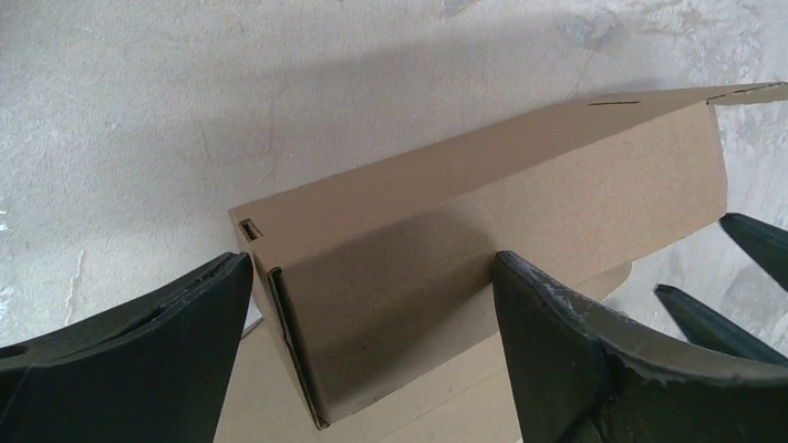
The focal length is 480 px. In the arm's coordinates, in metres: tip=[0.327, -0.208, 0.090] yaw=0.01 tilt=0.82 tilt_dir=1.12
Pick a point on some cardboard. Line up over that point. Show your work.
Cardboard: at (584, 182)
Where the gripper would land: (369, 262)
Gap right in the picture ~ 0.072 m
Gap up in the picture ~ 0.023 m
Picture right, in the arm's axes = (cos(yaw), sin(yaw)) = (cos(0.01), sin(0.01)) = (1.000, 0.010)
Picture up, in the arm's axes = (-sin(yaw), cos(yaw)) = (-0.010, 1.000)
Move = gap right * picture right + gap up * picture up = 0.072 * (1.000, 0.010) + 0.023 * (-0.010, 1.000) = (0.072, 0.024) m
Target = tip + move = (0.327, -0.208) + (0.072, 0.024) = (0.399, -0.184) m
Length of the move = sqrt(0.072**2 + 0.024**2) = 0.076 m
Lined up before moving (within 0.02 m)? 0.076 >= 0.02, so no
